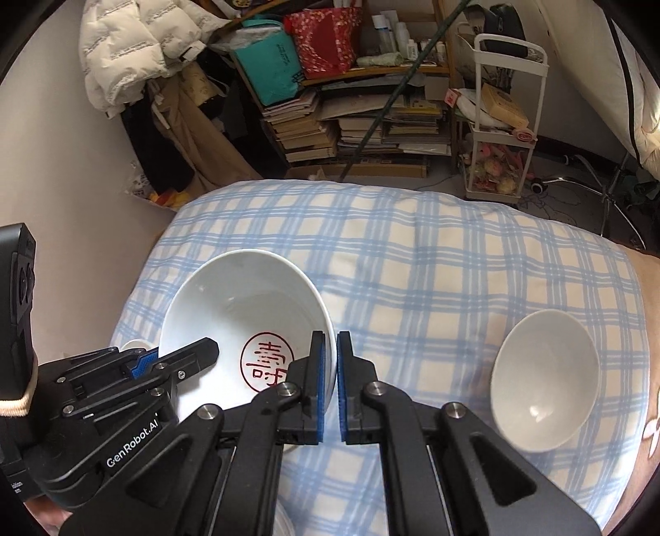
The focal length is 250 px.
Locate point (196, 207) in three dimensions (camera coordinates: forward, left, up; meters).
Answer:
(0.462, 0.272, 0.136)

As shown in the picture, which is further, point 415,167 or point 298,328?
point 415,167

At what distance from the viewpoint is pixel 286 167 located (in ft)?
3.258

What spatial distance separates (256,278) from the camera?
0.492ft

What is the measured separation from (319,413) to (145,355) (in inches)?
4.86

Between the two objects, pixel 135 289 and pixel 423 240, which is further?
pixel 135 289

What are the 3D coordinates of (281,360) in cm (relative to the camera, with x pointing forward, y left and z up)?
(15.4, 3.0, -5.5)

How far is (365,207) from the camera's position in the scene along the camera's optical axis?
31.3 centimetres

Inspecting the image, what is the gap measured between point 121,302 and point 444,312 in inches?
51.89

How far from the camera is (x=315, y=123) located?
0.793 meters

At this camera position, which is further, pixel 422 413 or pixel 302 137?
pixel 302 137

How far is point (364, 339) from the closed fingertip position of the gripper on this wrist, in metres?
0.113

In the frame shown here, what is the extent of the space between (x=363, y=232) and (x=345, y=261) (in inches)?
1.68

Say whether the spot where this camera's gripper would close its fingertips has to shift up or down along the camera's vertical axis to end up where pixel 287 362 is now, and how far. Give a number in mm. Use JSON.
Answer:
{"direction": "down", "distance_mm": 19}

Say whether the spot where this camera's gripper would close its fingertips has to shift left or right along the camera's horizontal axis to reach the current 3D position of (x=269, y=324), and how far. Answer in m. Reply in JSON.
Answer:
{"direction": "left", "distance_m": 0.040}

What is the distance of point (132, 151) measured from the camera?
78.6 cm

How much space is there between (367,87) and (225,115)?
56.2cm

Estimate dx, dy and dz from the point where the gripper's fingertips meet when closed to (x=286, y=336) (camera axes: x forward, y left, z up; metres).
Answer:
(0.027, 0.028, -0.003)

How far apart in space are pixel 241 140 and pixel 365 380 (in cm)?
108.8

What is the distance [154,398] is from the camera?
0.273 ft

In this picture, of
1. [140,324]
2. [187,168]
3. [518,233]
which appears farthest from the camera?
[187,168]

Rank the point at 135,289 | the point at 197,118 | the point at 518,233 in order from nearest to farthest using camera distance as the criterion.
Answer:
1. the point at 518,233
2. the point at 135,289
3. the point at 197,118

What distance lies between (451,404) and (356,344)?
0.170 metres

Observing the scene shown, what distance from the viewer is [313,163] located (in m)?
0.961

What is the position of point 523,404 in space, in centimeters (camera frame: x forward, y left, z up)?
(15.6, -17.6, -11.8)

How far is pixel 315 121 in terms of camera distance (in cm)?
79.0

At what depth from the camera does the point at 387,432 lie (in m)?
0.060
